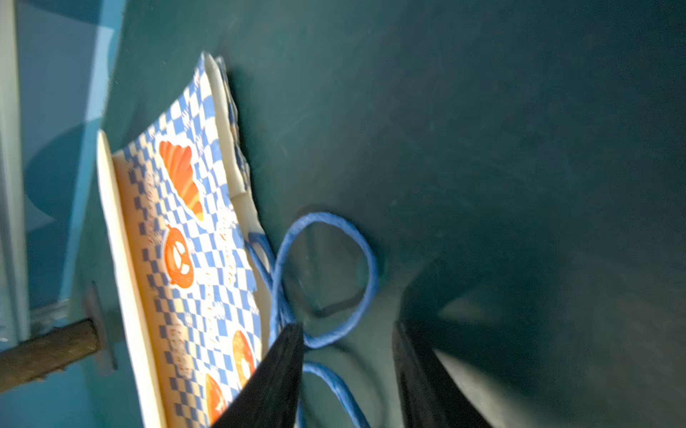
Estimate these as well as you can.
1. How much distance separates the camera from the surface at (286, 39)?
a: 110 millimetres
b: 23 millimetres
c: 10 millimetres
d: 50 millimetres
a
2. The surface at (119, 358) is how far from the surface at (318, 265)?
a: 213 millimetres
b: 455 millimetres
b
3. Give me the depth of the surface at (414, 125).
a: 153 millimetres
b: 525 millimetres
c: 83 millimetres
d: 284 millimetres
c
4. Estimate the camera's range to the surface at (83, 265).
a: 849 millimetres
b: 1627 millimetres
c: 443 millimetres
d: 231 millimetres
c
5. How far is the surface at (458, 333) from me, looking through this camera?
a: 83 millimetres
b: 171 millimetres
a
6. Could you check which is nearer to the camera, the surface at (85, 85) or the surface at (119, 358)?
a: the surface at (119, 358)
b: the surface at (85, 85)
b
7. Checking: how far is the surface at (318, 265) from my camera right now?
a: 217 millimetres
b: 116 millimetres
b
